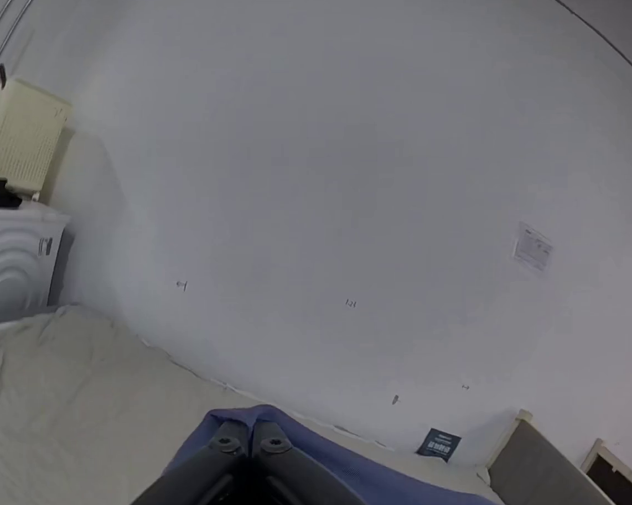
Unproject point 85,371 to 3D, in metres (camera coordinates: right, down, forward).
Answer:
(-0.653, 0.340, 0.691)

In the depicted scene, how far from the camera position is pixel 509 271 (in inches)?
46.36

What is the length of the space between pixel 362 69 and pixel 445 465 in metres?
1.676

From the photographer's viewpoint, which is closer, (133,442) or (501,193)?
(133,442)

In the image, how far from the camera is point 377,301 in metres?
1.177

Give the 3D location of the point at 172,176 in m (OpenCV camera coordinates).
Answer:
(-0.580, -0.329, 1.189)

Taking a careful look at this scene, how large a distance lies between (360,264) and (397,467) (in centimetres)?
77.1

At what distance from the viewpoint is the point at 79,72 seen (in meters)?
1.205

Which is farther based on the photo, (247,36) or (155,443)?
(247,36)

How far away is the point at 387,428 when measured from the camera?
1.162m

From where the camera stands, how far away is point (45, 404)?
19.15 inches

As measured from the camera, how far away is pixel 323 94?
1.188 m

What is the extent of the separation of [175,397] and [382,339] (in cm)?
77.4

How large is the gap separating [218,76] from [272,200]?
0.618 m

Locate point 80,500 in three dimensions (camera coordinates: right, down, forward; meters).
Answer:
(-0.402, 0.447, 0.329)

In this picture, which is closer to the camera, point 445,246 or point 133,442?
point 133,442

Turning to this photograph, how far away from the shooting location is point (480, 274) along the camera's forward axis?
3.866ft

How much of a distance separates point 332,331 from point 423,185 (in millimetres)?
662

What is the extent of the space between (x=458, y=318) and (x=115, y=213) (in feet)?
4.946

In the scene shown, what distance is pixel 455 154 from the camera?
1184 mm

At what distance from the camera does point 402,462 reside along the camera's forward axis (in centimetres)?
101.3
